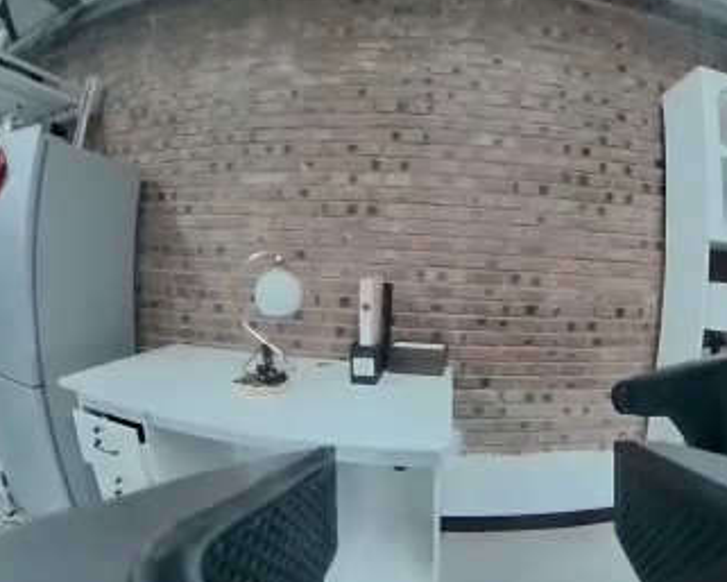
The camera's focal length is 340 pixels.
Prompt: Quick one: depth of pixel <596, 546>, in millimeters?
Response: I'd estimate 991mm.

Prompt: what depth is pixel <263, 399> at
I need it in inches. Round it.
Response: Depth: 38in.

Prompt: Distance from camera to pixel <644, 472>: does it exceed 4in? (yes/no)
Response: No.

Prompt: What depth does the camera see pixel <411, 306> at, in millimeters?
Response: Approximately 1267mm.

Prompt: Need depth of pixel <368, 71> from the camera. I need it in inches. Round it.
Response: Roughly 49in from the viewpoint.

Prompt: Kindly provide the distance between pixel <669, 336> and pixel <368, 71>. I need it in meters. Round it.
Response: I'd say 1.57m.

